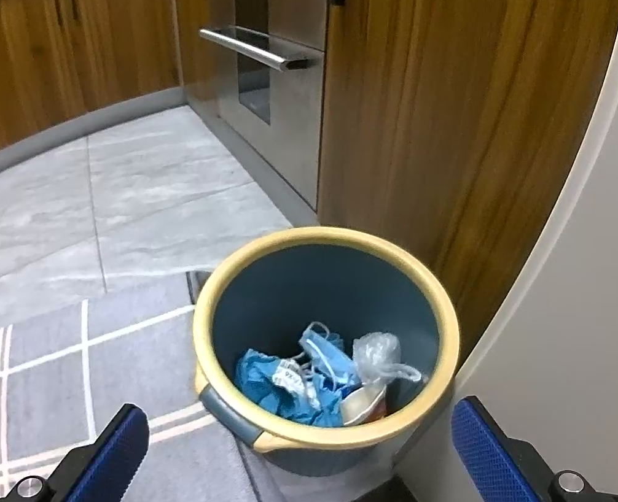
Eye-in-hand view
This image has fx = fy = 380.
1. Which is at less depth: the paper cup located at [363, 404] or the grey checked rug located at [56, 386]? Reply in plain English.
Looking at the paper cup located at [363, 404] and the grey checked rug located at [56, 386], what sits nearer the lens is the grey checked rug.
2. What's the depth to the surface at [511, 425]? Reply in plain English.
The camera sees the surface at [511, 425] at a depth of 25.7 centimetres.
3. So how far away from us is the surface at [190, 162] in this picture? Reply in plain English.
The picture puts the surface at [190, 162] at a depth of 111.7 centimetres.
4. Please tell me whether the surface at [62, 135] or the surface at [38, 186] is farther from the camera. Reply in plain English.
Of the two, the surface at [62, 135] and the surface at [38, 186], the farther is the surface at [62, 135].
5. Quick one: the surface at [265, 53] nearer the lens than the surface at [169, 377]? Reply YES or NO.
NO.
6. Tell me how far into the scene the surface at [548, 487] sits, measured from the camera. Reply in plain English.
The camera depth at the surface at [548, 487] is 5.7 centimetres.
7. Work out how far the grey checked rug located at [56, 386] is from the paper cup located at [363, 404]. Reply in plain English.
The distance of the grey checked rug located at [56, 386] from the paper cup located at [363, 404] is about 34.9 centimetres.
